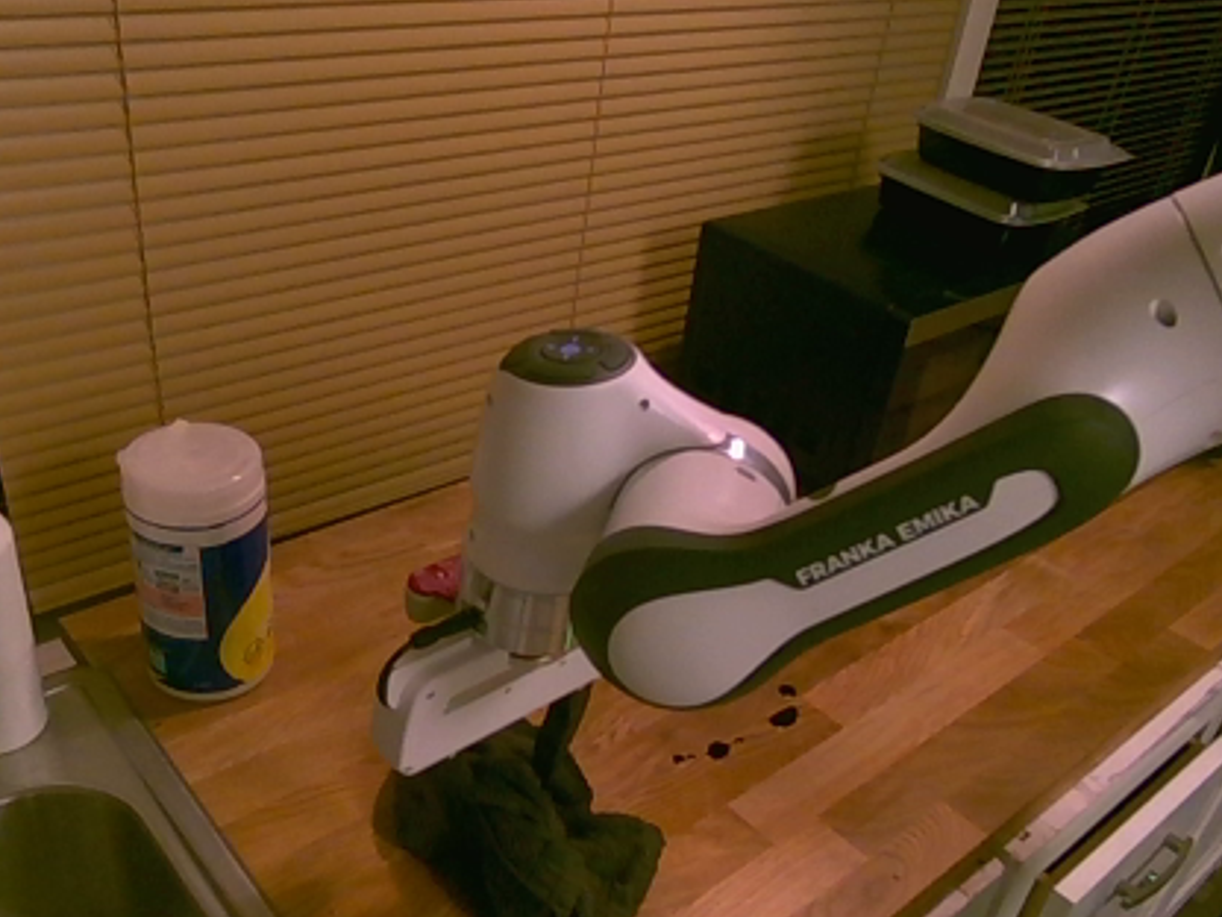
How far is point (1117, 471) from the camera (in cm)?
48.2
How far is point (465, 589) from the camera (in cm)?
68.5
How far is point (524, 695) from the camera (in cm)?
72.9
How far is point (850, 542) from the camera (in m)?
0.51
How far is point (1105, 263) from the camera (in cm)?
49.9
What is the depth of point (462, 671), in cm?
67.2
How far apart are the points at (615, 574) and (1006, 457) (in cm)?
17.5
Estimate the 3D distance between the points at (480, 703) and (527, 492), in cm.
15.5
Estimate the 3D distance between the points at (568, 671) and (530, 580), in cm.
12.1
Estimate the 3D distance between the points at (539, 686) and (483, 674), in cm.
5.9
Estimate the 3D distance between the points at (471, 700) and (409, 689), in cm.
4.7
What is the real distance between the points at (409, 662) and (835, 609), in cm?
24.8
